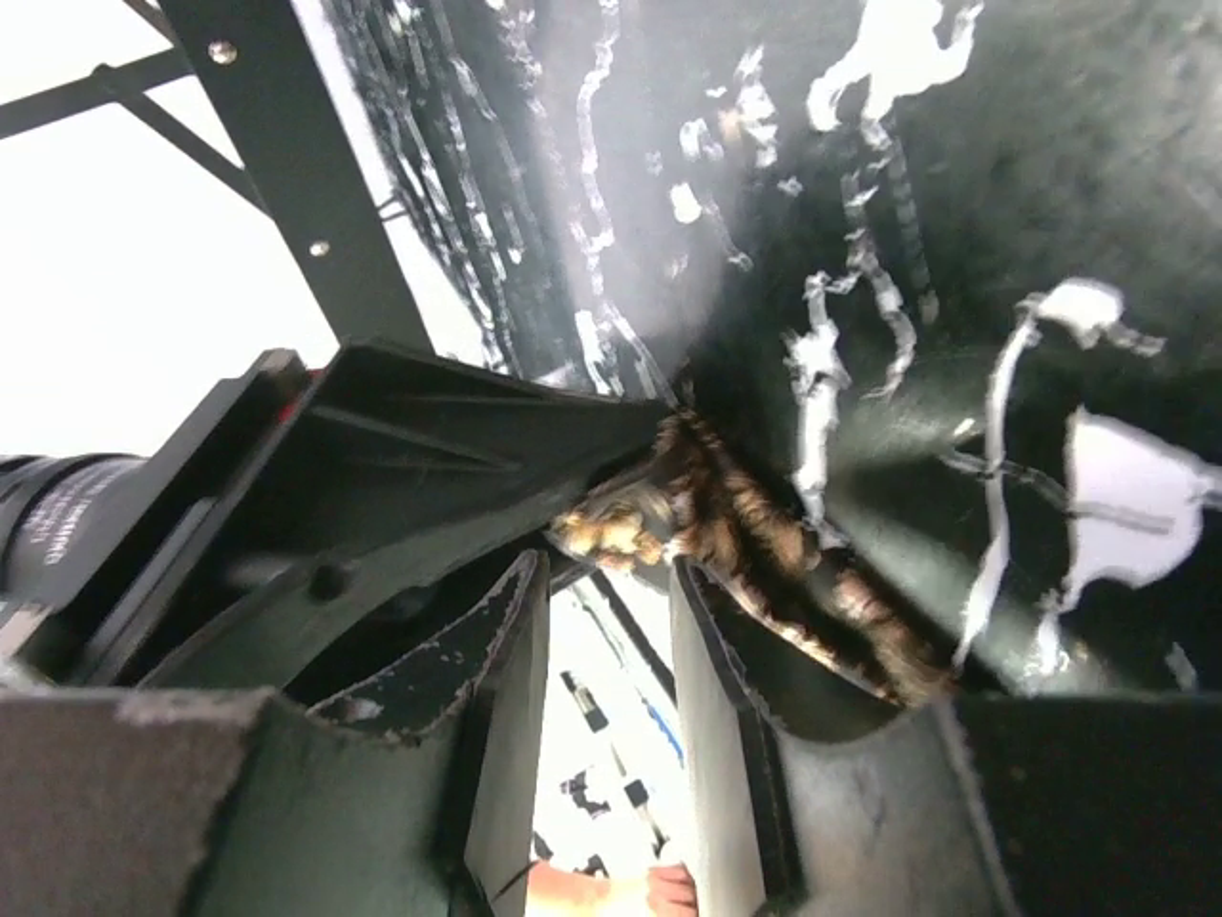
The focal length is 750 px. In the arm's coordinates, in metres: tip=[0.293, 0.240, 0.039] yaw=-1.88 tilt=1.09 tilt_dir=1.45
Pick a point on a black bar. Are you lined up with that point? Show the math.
Black bar: at (252, 62)
Spot straight below the gripper: (701, 518)
Error right in the picture ≈ -0.298 m
Error up in the picture ≈ -0.046 m, after correcting for the viewing angle (in raw pixels, the point is above the landing spot)
Picture right, in the arm's axes = (cos(yaw), sin(yaw)) = (cos(-1.88), sin(-1.88)) = (-0.304, -0.953)
Picture up, in the arm's axes = (-sin(yaw), cos(yaw)) = (0.953, -0.304)
Move = error right × picture right + error up × picture up = -0.298 × (-0.304, -0.953) + (-0.046) × (0.953, -0.304) = (0.047, 0.298) m
Target = tip + move = (0.293, 0.240) + (0.047, 0.298) = (0.340, 0.538) m
Length of the move = √(0.047² + 0.298²) = 0.302 m
Lined up (within 0.02 m)? 0.302 ≥ 0.02, so no
